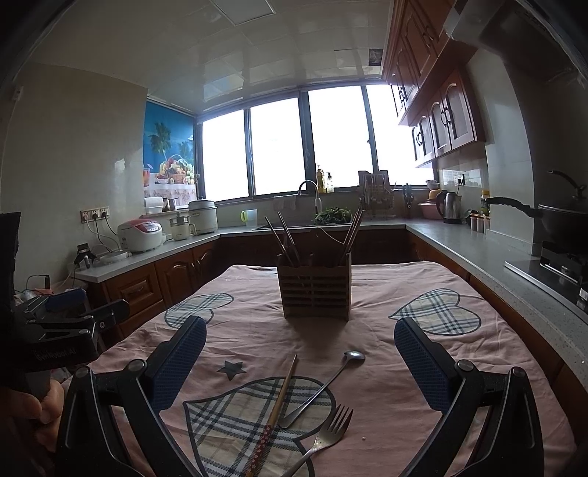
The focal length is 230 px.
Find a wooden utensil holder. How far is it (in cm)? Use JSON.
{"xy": [313, 290], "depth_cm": 44.5}
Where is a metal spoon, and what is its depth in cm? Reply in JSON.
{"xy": [286, 421], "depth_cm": 21.1}
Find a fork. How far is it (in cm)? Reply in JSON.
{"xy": [333, 428], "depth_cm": 19.5}
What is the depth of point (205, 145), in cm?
240.4
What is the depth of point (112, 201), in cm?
121.0
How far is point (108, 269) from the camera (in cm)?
83.0
